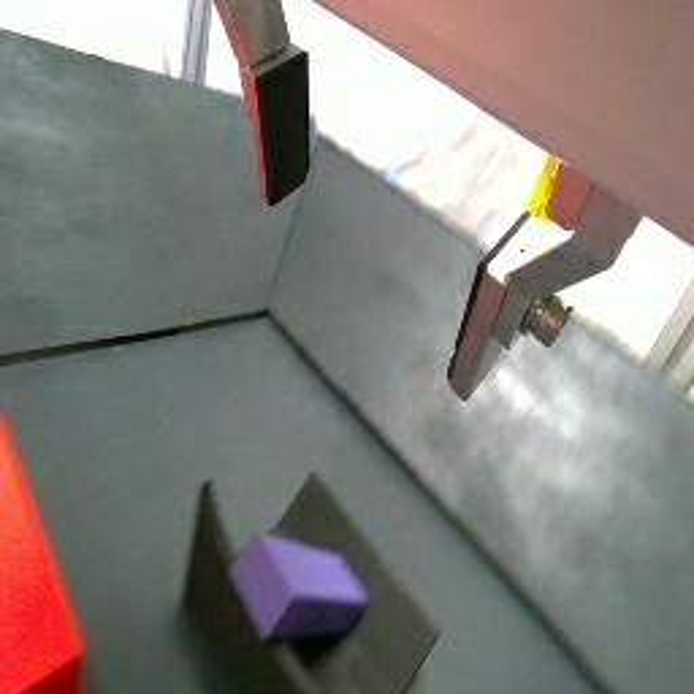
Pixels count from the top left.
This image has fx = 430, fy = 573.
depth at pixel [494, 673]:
30.0 cm
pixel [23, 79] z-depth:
35.6 cm
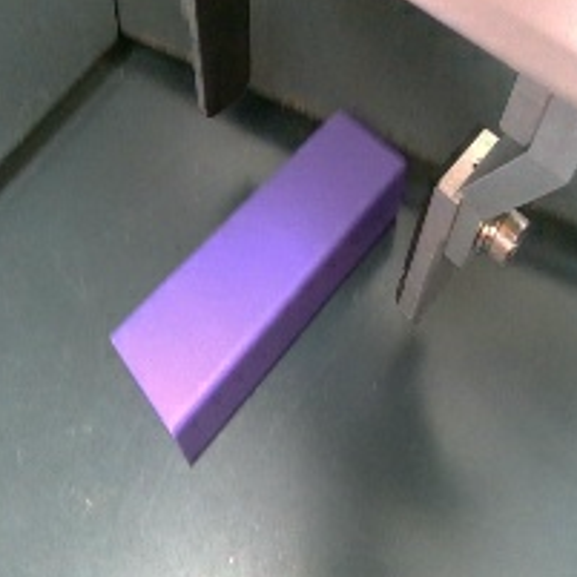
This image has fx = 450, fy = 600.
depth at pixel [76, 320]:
15.6 cm
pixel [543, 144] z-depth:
9.2 cm
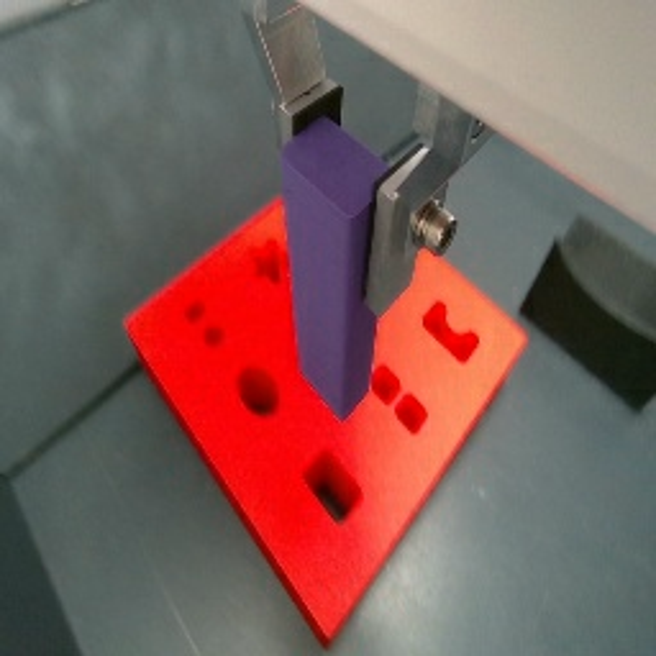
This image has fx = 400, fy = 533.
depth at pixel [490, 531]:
30.3 cm
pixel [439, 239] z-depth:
10.9 cm
